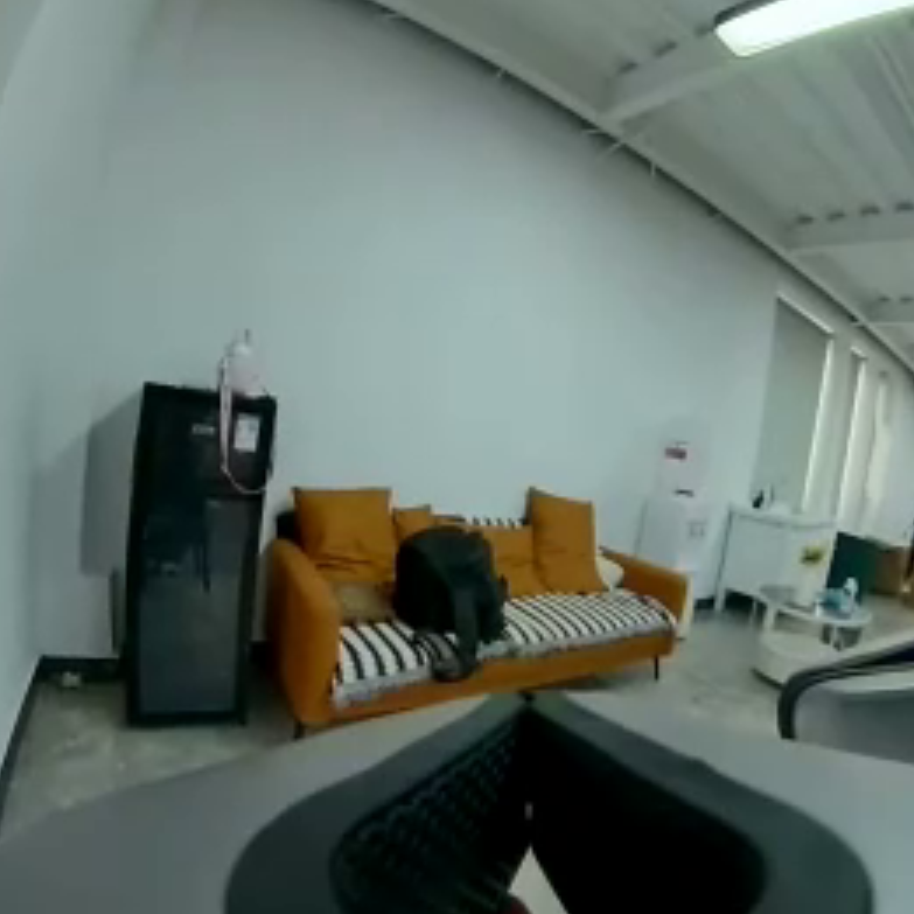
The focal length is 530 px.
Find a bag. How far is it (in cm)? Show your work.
Pixel: (446, 583)
Edges: (393, 600), (502, 600)
Size in the image = 502 − 393 = 109 px
Real size ≈ 35.0 cm
Depth = focal length × real size ÷ size in the image = 530 × 35.0 ÷ 109 = 170.2 cm
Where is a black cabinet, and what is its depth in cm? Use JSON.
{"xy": [190, 544], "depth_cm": 133.2}
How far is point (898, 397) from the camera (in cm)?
465.3
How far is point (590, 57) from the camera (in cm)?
212.9
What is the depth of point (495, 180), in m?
2.17
